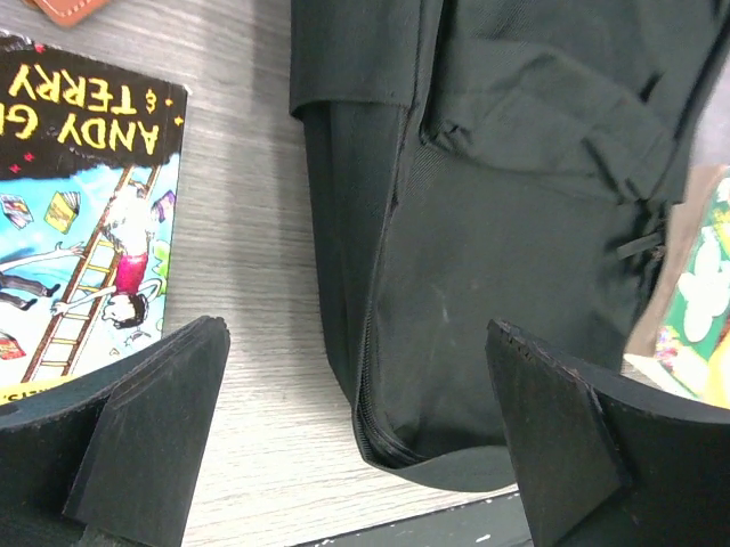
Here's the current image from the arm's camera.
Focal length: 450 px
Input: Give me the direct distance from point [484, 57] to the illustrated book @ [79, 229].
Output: 0.177 metres
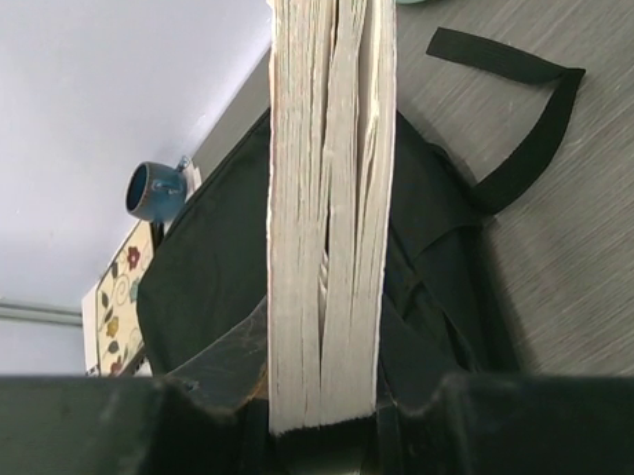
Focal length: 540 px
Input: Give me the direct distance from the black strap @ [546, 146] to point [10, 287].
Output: 0.945 metres
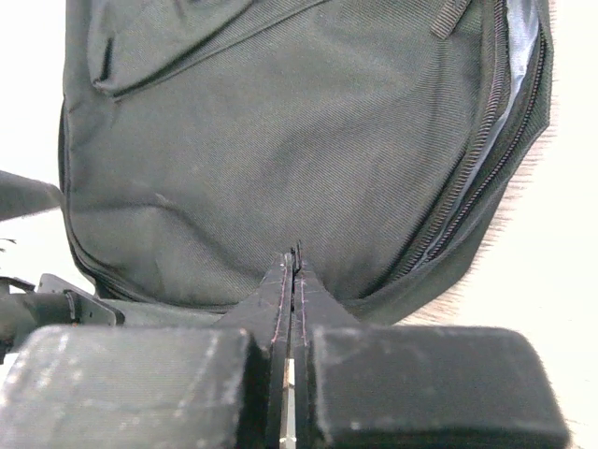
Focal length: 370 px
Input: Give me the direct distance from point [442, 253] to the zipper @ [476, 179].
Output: 0.041 metres
